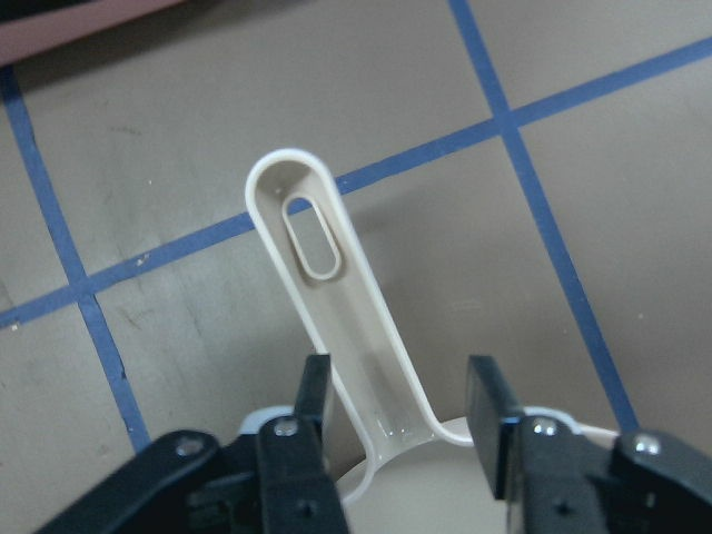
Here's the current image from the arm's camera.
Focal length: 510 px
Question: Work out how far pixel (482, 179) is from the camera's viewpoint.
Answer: 26.1 cm

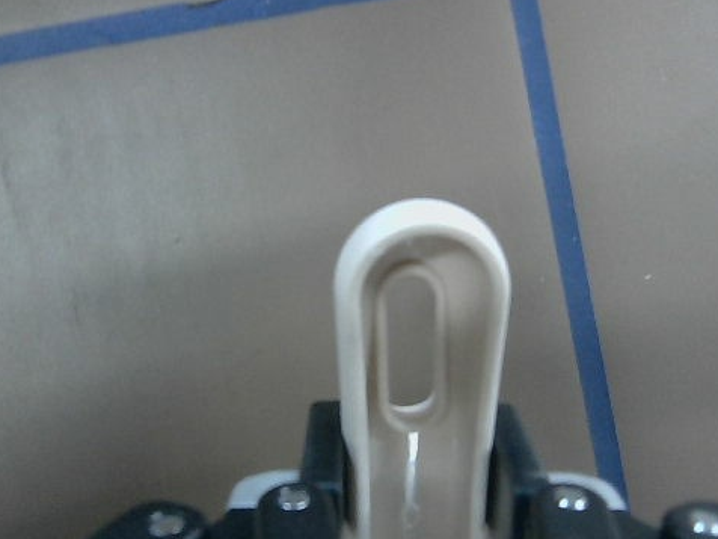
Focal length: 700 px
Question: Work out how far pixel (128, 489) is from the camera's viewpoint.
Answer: 23.5 cm

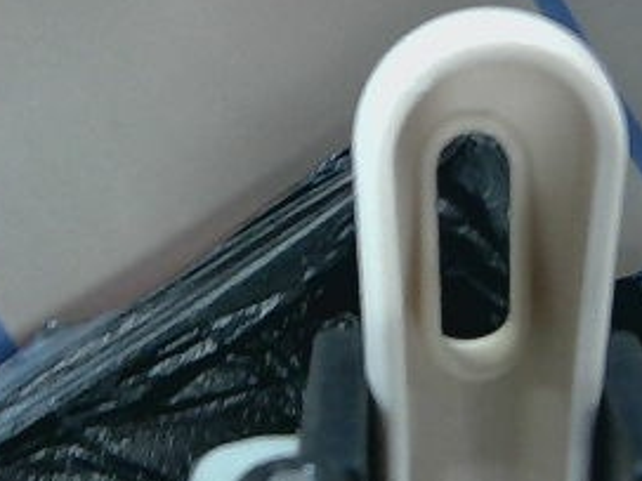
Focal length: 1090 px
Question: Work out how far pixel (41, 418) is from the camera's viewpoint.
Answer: 36.6 cm

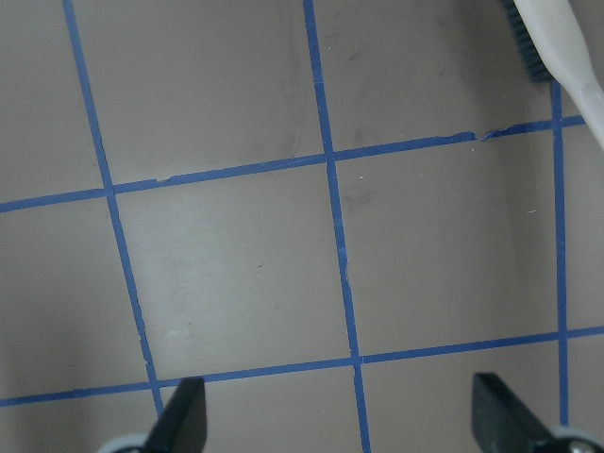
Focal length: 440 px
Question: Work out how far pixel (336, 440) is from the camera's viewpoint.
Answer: 53.7 cm

